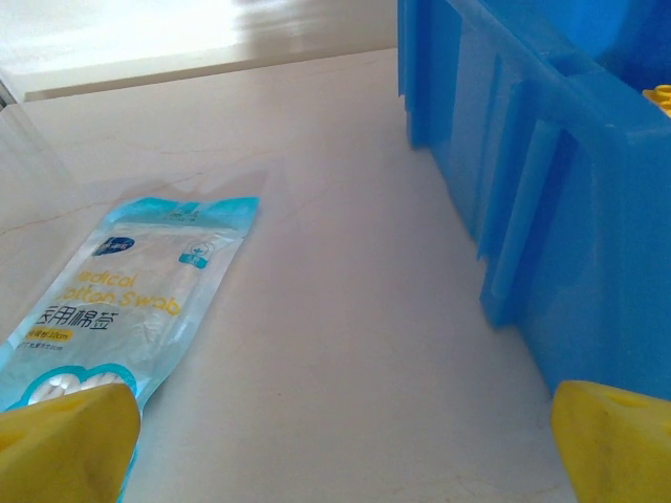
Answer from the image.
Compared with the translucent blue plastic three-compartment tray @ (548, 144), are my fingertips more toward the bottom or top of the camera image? bottom
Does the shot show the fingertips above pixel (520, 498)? yes
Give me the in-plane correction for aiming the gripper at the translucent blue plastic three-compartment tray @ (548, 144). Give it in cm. right by 5.5cm / up by 5.0cm
